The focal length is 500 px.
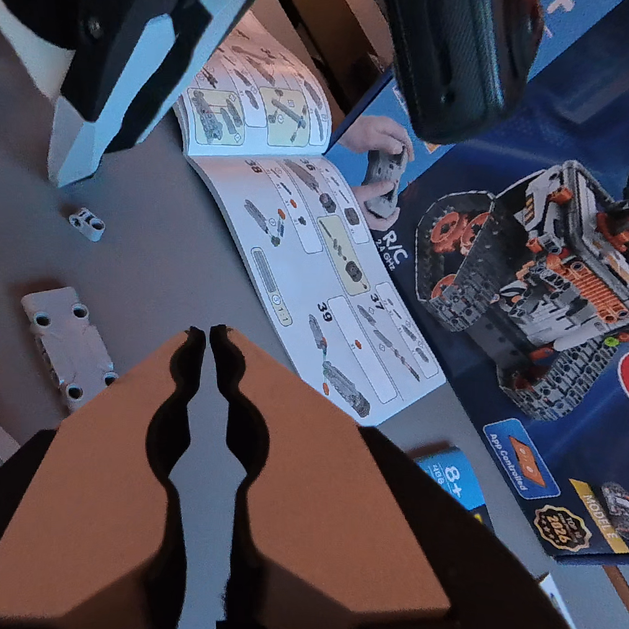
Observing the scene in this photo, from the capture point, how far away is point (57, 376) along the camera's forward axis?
6.92 inches

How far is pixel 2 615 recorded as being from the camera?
0.05 m

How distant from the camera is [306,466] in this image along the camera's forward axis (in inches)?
3.39

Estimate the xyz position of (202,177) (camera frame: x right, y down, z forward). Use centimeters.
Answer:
(-6.5, -7.6, 28.7)

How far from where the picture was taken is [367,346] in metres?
0.32

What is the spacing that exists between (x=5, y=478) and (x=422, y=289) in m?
0.31

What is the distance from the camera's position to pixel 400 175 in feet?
1.15

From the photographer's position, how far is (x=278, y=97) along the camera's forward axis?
0.34m

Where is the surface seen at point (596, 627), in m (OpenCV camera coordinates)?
(0.178, 0.205, 0.341)

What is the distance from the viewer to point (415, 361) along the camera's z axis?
345mm

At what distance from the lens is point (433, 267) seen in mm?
349

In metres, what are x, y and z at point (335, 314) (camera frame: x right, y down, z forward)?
(0.010, 0.002, 0.313)

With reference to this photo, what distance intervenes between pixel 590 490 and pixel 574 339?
0.09 meters

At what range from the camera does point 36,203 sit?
21.2 cm

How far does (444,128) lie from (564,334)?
19.3 centimetres
